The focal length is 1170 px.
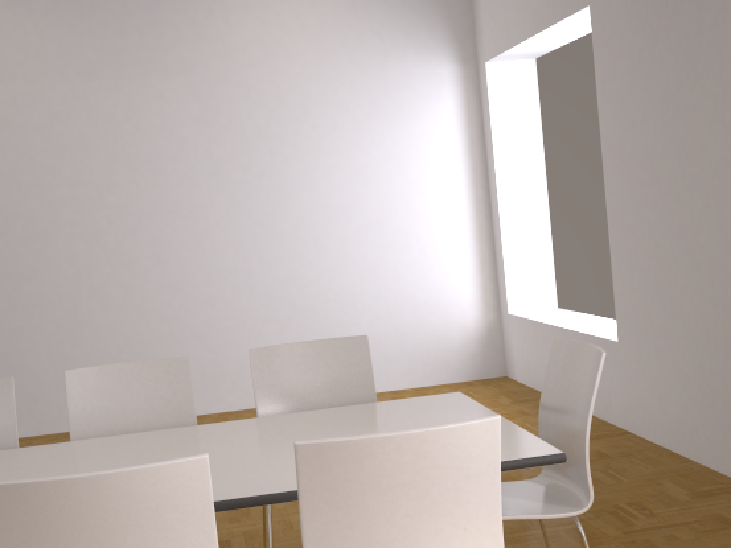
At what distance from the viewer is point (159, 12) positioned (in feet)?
28.8

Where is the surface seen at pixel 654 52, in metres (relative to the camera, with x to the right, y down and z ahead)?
(1.44, -1.11, 5.82)

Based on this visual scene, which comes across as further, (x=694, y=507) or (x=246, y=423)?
(x=694, y=507)

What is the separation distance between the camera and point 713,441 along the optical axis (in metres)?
5.61

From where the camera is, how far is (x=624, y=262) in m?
6.52

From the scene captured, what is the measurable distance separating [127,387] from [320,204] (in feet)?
15.2

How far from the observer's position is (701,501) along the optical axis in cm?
511

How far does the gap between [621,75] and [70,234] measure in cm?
439

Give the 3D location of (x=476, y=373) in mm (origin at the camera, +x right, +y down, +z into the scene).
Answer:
(882, 787, 9261)

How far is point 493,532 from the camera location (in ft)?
8.97

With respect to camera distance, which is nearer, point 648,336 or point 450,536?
point 450,536

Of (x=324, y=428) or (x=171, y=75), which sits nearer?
(x=324, y=428)

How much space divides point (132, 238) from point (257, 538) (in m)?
4.02

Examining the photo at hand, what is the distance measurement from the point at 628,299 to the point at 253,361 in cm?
273

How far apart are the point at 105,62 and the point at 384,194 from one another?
230cm

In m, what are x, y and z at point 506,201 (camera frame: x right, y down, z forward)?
(1.09, -0.56, 9.01)

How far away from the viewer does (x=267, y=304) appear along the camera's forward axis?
8989 mm

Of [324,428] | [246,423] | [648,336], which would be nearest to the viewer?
[324,428]

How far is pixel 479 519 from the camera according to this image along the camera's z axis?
8.91 ft

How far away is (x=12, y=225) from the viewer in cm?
868

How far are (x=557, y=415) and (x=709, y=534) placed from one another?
123 centimetres

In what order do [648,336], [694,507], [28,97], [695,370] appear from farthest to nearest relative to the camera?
1. [28,97]
2. [648,336]
3. [695,370]
4. [694,507]

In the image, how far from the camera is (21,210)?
8.69 metres
